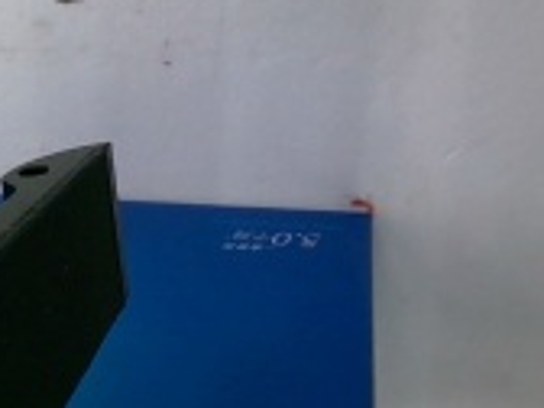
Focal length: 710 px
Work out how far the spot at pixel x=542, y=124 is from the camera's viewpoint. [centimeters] 25.2 centimeters
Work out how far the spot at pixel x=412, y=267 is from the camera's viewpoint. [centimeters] 28.1 centimeters
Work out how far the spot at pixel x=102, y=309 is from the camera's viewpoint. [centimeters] 10.2 centimeters
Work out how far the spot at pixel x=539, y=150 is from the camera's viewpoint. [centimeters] 25.6 centimeters
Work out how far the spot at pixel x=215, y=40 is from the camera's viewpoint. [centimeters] 25.7 centimeters
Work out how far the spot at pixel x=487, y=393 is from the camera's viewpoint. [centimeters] 29.9 centimeters
